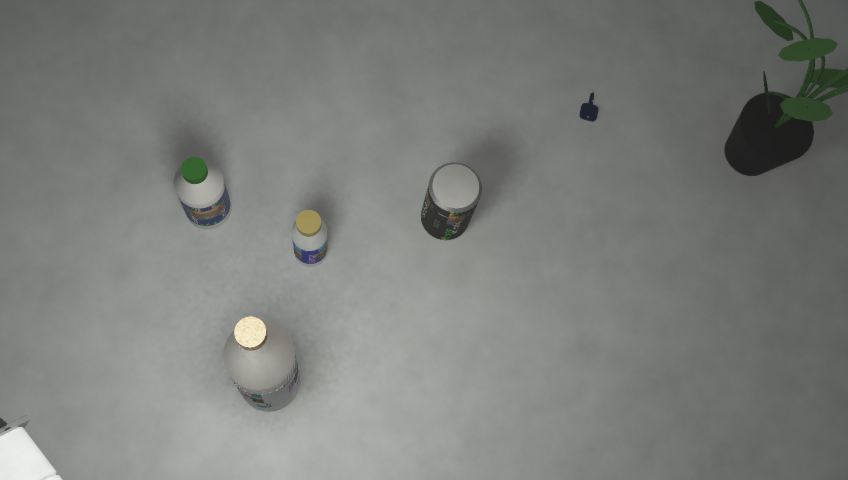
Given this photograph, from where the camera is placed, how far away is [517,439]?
1.205 m

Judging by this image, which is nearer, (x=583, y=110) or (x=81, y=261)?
(x=81, y=261)

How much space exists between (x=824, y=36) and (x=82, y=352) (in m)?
1.145

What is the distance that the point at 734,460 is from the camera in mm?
1223

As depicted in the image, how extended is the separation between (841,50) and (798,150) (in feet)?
0.862

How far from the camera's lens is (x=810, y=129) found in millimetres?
1274

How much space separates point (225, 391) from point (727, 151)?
2.492 ft

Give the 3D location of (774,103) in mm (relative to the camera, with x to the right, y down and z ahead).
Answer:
(472, -184, 1280)

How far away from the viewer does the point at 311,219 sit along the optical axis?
3.735ft

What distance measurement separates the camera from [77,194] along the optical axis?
1248 millimetres

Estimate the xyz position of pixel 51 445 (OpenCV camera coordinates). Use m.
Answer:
(-0.451, 0.249, 1.152)

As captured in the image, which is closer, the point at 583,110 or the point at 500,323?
the point at 500,323

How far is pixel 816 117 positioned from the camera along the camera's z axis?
1.177 m

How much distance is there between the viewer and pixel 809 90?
116.5 cm

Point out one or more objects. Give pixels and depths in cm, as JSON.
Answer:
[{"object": "bottle", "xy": [309, 239], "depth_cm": 115.3}]

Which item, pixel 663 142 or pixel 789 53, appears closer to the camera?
pixel 789 53

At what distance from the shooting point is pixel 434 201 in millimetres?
1165

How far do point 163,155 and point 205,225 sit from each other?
12.3 cm
